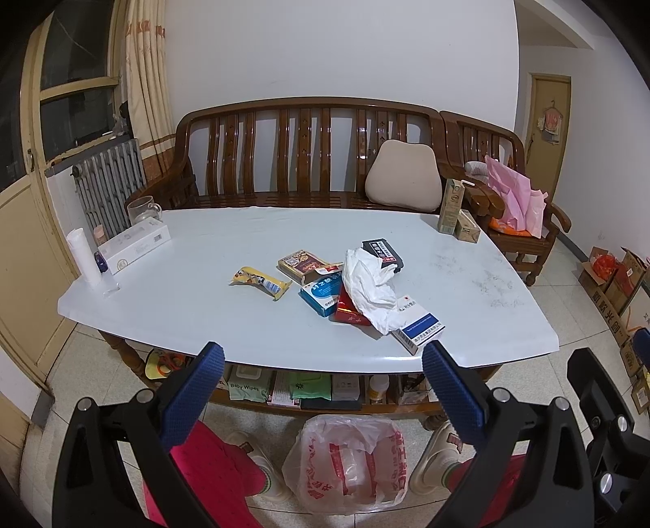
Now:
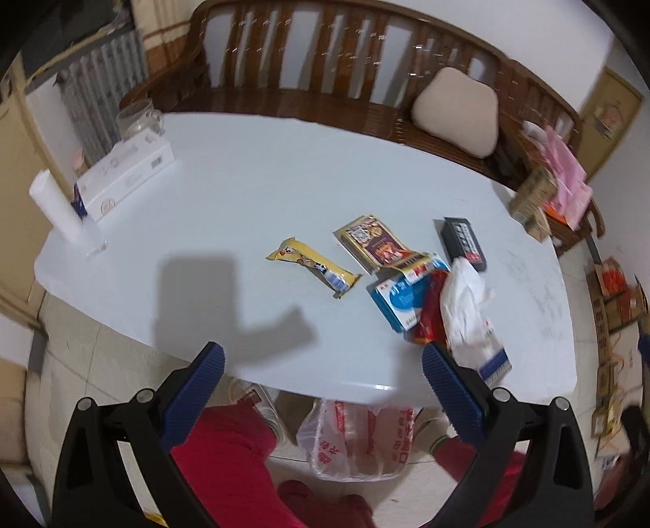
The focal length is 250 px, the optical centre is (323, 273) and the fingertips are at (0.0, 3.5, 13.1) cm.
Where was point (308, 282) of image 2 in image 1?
[255, 294]
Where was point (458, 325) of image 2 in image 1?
[356, 286]
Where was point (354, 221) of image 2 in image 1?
[289, 255]
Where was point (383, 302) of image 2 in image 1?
[307, 295]
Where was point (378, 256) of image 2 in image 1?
[303, 270]
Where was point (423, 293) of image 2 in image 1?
[339, 285]
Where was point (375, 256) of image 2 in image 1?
[301, 270]
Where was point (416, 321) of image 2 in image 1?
[334, 303]
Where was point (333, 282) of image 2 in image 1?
[269, 287]
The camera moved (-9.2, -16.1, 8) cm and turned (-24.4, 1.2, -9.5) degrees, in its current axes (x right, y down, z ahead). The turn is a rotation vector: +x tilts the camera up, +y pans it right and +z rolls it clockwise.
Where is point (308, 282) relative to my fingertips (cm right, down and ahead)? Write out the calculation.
Same point in image 1: (255, 294)
Lens distortion: small
Corrected for the turn = (255, 294) rotated by (24.4, -1.2, 9.5) degrees = (251, 171)
Parallax in y = 171 − 282 = -111 px
Pixels from centre = 171 − 273 = -102 px
Depth = (focal length × move down − pixels from centre × move ahead) / parallax = (250 × (-16.1) − (-102) × 8) / (-111) = (-4025 − (-816)) / (-111) = -3209 / (-111) = 28.9 cm
Right of the camera = (x − centre x) × depth / focal length = (308 − 323) × 28.9 / 250 = -1.7 cm
Down from the camera = (y − centre y) × depth / focal length = (282 − 273) × 28.9 / 250 = 1.0 cm
From the fingertips = (right, down, depth) − fingertips = (-1.7, 1.0, 28.9) − (0.0, 3.5, 13.1) = (-1.7, -2.5, 15.8) cm
Between the fingers? no
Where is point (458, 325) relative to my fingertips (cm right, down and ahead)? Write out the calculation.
Same point in image 1: (356, 286)
Lens distortion: large, but it mostly cancels out here
Corrected for the turn = (356, 286) rotated by (24.4, -1.2, 9.5) degrees = (359, 181)
Parallax in y = 181 − 325 = -144 px
Pixels from centre = 181 − 273 = -92 px
Depth = (focal length × move down − pixels from centre × move ahead) / parallax = (250 × (-16.1) − (-92) × 8) / (-144) = (-4025 − (-736)) / (-144) = -3289 / (-144) = 22.8 cm
Right of the camera ≈ 14.1 cm
Down from the camera ≈ 5.5 cm
From the fingertips = (right, down, depth) − fingertips = (14.1, 5.5, 22.8) − (0.0, 3.5, 13.1) = (14.1, 2.0, 9.7) cm
Between the fingers? no
